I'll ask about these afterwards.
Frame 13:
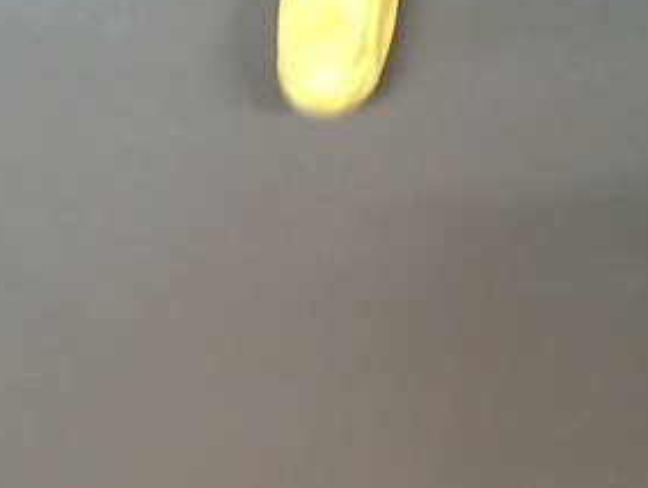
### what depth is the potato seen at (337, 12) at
Depth: 43.0 centimetres.

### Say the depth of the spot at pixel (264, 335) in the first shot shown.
About 54.1 centimetres.

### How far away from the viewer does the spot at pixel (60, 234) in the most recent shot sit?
The spot at pixel (60, 234) in the most recent shot sits about 52.5 centimetres away.

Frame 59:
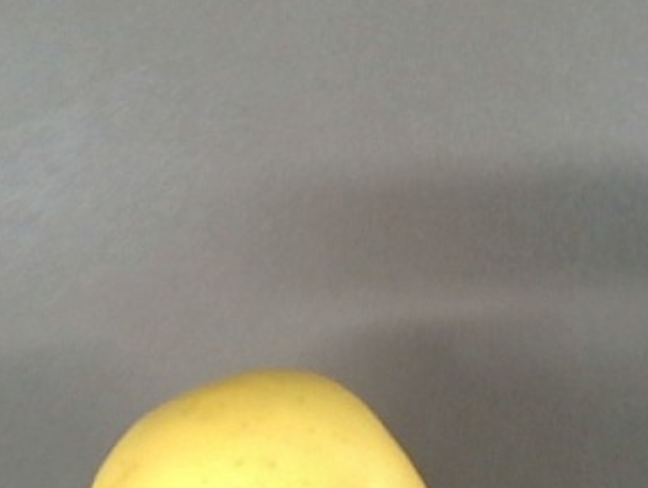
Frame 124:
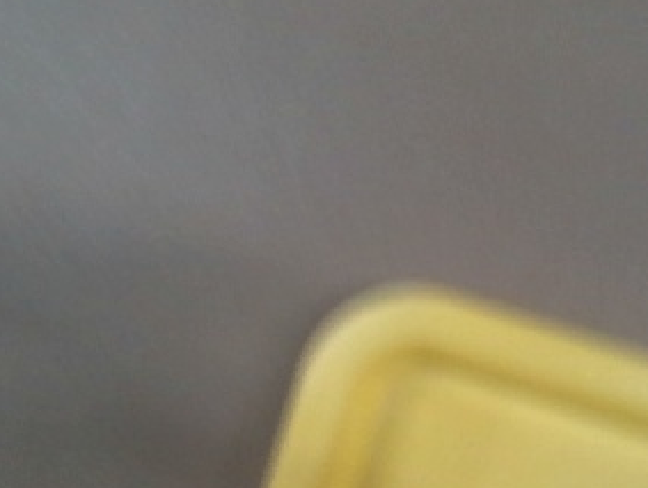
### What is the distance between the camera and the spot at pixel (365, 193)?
Somewhere near 30.9 centimetres.

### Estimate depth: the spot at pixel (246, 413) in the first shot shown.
About 55.7 centimetres.

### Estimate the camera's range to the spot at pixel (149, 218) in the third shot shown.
Close to 32.7 centimetres.

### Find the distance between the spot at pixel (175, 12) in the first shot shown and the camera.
About 48.6 centimetres.

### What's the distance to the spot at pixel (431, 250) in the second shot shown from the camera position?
Approximately 23.8 centimetres.

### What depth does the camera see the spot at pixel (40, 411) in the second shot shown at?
Depth: 24.1 centimetres.

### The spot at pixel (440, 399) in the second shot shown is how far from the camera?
Somewhere near 24.0 centimetres.

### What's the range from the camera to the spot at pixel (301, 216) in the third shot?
Roughly 31.4 centimetres.

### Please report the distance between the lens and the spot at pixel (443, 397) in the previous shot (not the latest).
24.0 centimetres, roughly.

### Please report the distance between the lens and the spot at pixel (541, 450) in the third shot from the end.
Approximately 55.8 centimetres.

